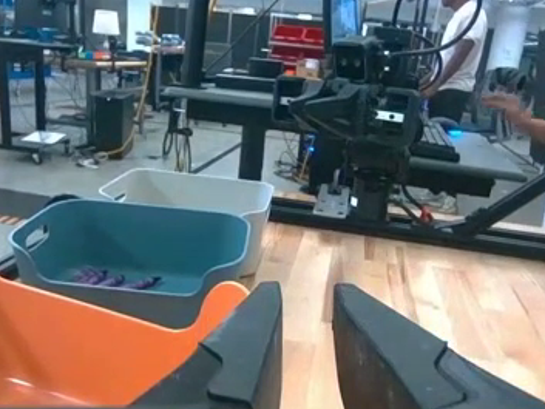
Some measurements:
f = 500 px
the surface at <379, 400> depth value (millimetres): 75
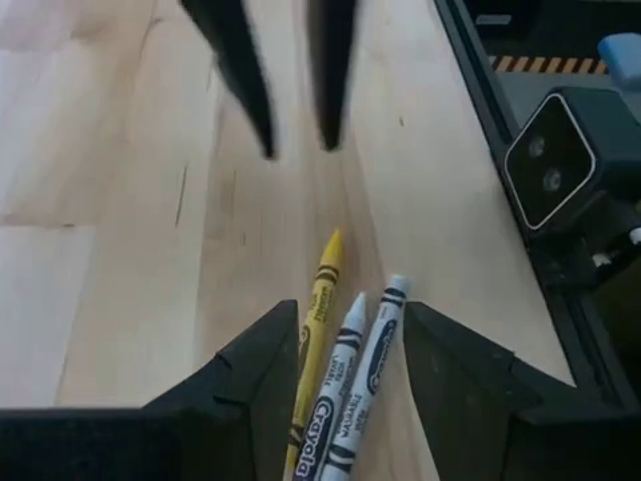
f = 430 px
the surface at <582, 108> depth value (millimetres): 160
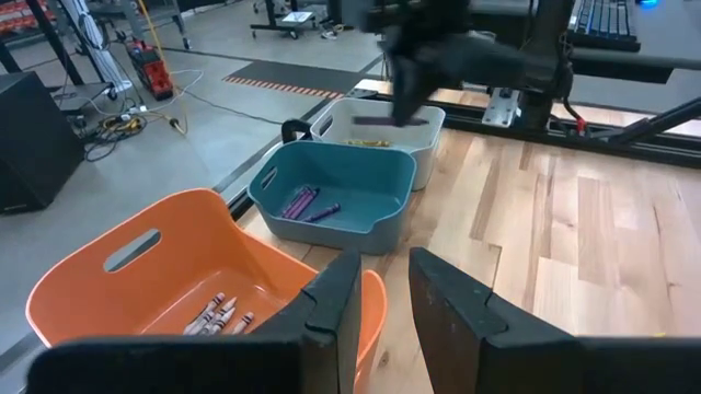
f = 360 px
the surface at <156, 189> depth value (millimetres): 2040
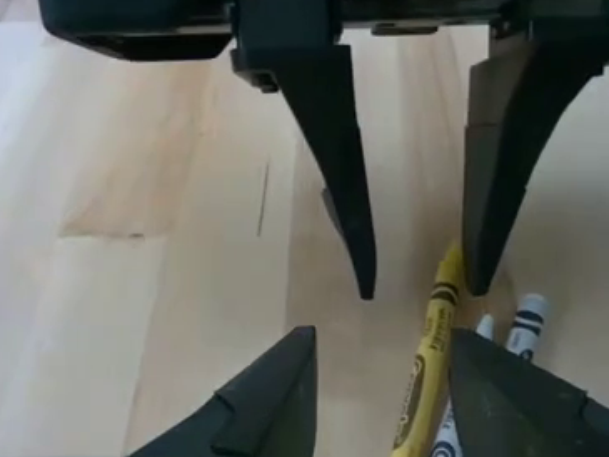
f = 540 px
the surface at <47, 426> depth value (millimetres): 163
